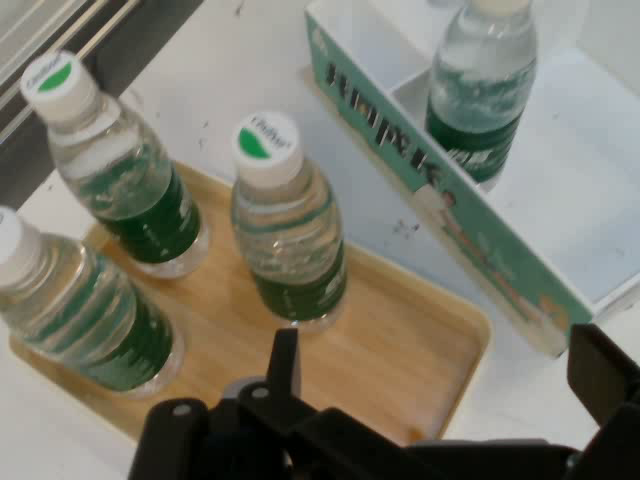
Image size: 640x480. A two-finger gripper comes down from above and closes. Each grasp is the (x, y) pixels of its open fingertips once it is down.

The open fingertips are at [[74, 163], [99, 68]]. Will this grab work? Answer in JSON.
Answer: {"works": true}

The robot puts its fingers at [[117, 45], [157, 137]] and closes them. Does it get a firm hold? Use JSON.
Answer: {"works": false, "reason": "misses"}

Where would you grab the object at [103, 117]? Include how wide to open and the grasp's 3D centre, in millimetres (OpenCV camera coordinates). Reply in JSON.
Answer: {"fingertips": [[18, 136], [136, 105]], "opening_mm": 65, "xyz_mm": [-131, -64, 329]}

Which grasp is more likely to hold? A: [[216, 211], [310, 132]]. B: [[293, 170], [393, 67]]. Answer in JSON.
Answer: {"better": "A", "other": "finger_hits_object"}

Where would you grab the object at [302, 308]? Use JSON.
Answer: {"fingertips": [[222, 228], [322, 131]]}

